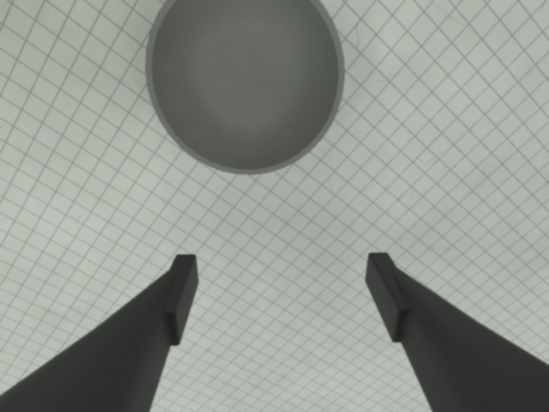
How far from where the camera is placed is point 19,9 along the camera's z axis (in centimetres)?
16.4

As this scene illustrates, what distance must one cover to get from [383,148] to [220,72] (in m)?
0.104

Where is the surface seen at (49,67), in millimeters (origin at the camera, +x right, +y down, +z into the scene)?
(-117, -72, 175)

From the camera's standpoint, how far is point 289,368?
279mm

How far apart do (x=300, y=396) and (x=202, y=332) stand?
0.111 m

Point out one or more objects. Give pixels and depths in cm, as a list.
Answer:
- bowl (245, 80): 17.8 cm

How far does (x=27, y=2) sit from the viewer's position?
0.534ft

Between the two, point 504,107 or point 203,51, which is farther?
point 504,107

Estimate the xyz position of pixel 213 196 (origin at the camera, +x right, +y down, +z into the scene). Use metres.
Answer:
(-0.038, -0.006, 0.210)

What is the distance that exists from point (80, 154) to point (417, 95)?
0.195 m

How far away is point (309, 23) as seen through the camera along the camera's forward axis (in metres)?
0.158

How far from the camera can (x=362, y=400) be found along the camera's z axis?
0.987 ft

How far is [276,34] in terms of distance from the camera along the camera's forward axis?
0.169 meters

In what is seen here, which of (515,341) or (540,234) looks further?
(515,341)

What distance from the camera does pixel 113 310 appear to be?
24.5 centimetres

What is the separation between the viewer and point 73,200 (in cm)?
20.7
